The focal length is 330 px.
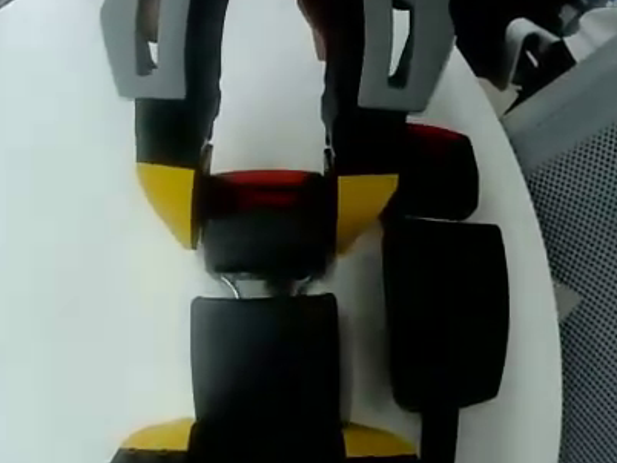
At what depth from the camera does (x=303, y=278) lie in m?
0.13

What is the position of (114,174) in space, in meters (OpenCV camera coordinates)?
(-0.105, -0.035, 0.156)

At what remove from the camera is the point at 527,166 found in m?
0.19

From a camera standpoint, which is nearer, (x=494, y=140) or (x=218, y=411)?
(x=218, y=411)

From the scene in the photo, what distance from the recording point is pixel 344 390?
0.13 m

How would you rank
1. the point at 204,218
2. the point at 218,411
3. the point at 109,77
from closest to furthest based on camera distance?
1. the point at 218,411
2. the point at 204,218
3. the point at 109,77

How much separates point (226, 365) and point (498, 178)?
0.622 ft

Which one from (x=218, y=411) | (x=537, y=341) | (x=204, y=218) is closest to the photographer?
(x=218, y=411)

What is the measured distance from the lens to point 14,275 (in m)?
0.13

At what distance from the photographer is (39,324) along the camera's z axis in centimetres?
12.0

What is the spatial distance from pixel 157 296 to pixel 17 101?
227 millimetres

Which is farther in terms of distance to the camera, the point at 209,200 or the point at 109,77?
the point at 109,77

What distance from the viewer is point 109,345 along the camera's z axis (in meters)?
0.12

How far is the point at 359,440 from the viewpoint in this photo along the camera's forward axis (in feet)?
0.27

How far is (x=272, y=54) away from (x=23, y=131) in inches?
7.51

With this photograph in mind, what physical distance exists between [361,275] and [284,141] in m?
0.08

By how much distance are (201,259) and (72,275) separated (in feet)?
0.23

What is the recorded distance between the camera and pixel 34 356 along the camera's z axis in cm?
11.4

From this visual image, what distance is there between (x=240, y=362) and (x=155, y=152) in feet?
0.24

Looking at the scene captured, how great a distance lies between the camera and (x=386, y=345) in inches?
5.42

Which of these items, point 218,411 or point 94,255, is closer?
point 218,411

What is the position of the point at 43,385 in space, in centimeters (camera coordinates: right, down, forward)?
(-13.0, 7.4, 10.9)

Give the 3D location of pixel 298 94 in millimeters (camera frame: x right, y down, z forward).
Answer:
(-4, -84, 188)
